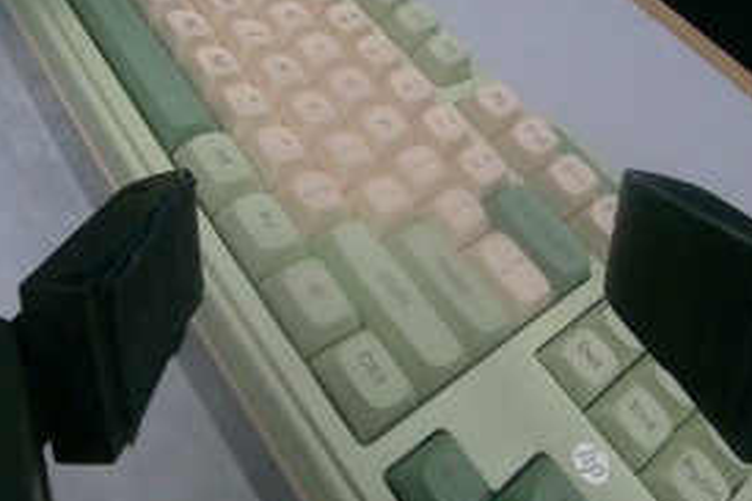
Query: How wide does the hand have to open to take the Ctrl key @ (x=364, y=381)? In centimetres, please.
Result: 1.7 centimetres
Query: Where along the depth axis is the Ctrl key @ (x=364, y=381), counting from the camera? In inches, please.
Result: 5.5 inches
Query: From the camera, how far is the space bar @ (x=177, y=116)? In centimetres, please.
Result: 17.1 centimetres
